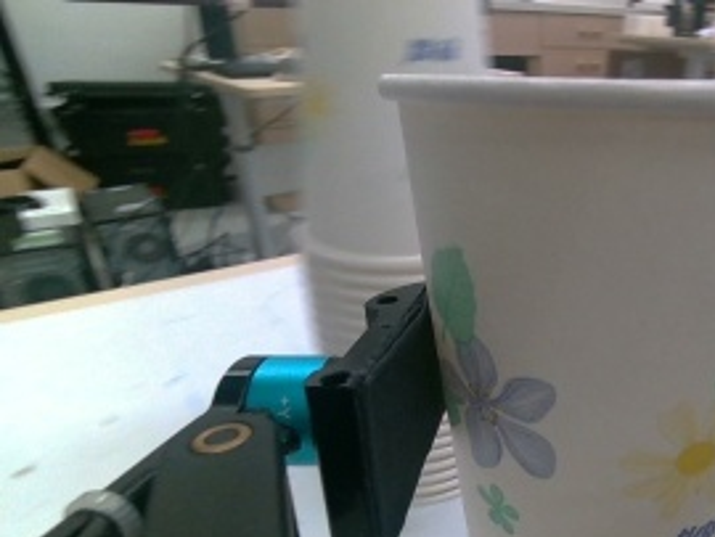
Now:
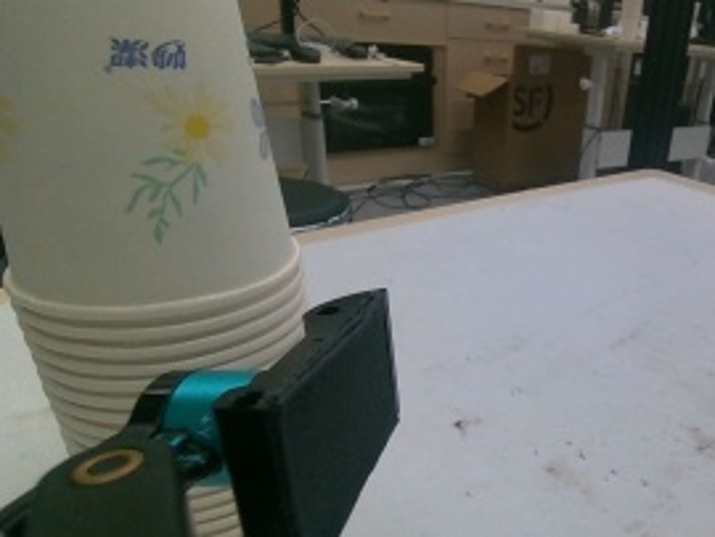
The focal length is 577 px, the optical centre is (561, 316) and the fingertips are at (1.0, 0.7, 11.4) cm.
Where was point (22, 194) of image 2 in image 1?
[331, 164]
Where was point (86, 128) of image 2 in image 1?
[385, 110]
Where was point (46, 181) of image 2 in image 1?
[350, 152]
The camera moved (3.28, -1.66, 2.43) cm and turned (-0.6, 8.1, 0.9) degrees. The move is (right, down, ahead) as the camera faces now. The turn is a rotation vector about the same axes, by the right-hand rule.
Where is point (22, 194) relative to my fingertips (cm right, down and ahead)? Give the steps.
Same point in image 1: (331, 164)
Lens distortion: small
Corrected for the turn = (331, 164) rotated by (0.6, -8.1, -0.9) degrees = (227, 151)
Parallax in x = 227 - 22 = 205 px
Pixels from centre = 227 - 561 = -334 px
Depth = (focal length * move right - pixels from centre * move ahead) / parallax = (577 * 3.28 - (-334) * 2.43) / 205 = (1892.56 - (-811.62)) / 205 = 2704.18 / 205 = 13.2 cm
Right of the camera ~ -12.5 cm
Down from the camera ~ -2.8 cm
Offset = (right, down, depth) - fingertips = (-12.5, -2.8, 13.2) - (1.0, 0.7, 11.4) = (-13.5, -3.5, 1.8) cm
Is that point where the fingertips would close? no
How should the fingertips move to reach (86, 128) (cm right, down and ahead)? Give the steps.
Same point in image 1: (385, 110)
Lens distortion: small
Corrected for the turn = (385, 110) rotated by (0.6, -8.1, -0.9) degrees = (287, 95)
Parallax in x = 287 - 86 = 201 px
Pixels from centre = 287 - 561 = -274 px
Depth = (focal length * move right - pixels from centre * move ahead) / parallax = (577 * 3.28 - (-274) * 2.43) / 201 = (1892.56 - (-665.82)) / 201 = 2558.38 / 201 = 12.7 cm
Right of the camera ~ -10.6 cm
Down from the camera ~ -4.2 cm
Offset = (right, down, depth) - fingertips = (-10.6, -4.2, 12.7) - (1.0, 0.7, 11.4) = (-11.6, -4.9, 1.3) cm
Is that point where the fingertips would close? no
